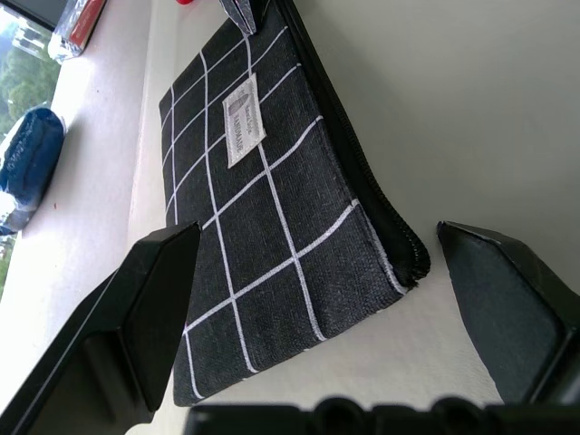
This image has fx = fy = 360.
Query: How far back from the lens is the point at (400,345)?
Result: 107 millimeters.
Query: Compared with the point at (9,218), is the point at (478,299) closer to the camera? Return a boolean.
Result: True
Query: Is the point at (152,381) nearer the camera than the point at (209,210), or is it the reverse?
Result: The point at (152,381).
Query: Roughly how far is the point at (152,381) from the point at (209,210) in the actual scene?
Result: 104 millimeters.
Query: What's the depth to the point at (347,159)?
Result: 117 millimeters.
